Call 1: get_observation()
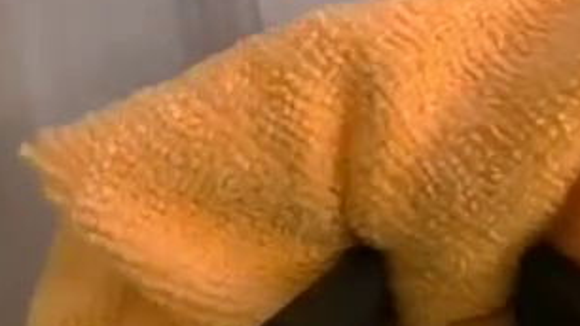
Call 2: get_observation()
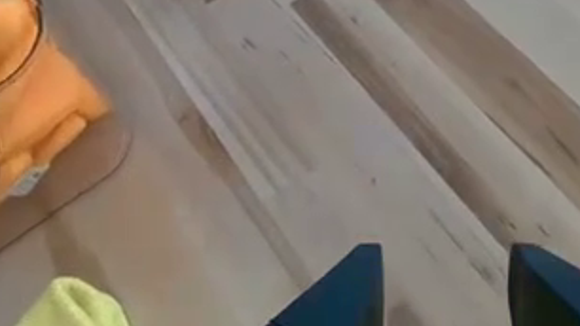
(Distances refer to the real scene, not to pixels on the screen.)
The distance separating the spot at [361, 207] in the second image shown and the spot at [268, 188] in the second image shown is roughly 57 millimetres.
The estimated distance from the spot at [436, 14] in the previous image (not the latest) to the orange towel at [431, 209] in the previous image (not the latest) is 26 millimetres.
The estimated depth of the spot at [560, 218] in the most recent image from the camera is 305 millimetres.
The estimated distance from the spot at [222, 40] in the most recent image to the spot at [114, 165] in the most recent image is 106 millimetres.
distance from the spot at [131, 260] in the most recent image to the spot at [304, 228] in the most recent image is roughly 101 millimetres
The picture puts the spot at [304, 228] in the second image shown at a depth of 346 millimetres.
